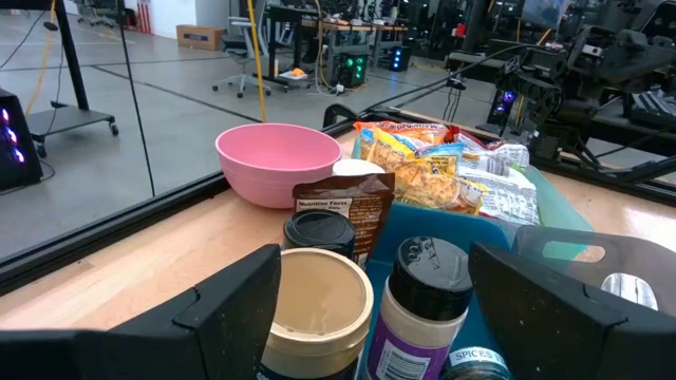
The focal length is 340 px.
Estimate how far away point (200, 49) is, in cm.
626.1
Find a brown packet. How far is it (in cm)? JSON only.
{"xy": [357, 195], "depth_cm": 24.9}
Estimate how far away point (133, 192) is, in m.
2.02
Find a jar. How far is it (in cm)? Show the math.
Position in the image: (428, 286)
Edge pixels: (381, 303), (461, 323)
Size in pixels = √((461 − 381)² + (323 − 303)²) = 82 px
Real size ≈ 4.3 cm
Depth = focal length × real size ÷ size in pixels = 340 × 4.3 ÷ 82 = 17.8 cm
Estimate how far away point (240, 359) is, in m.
0.07
